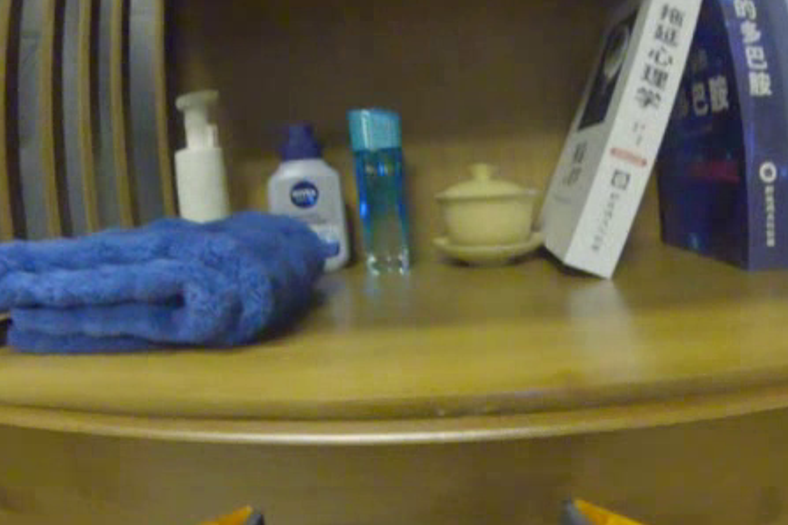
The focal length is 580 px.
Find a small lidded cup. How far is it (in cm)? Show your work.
Pixel: (487, 214)
Edge pixels: (439, 214), (538, 214)
Apparent size = 538 − 439 = 99 px
True size ≈ 7.3 cm
Depth = focal length × true size / apparent size = 580 × 7.3 / 99 = 42.8 cm
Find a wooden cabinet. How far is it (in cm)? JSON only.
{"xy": [473, 487], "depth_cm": 17.4}
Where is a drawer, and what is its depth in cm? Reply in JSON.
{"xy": [332, 504], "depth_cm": 18.1}
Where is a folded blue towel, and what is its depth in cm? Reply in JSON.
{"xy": [156, 284], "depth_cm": 24.3}
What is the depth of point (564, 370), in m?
0.196
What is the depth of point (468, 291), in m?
0.345
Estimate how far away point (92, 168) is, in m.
0.382
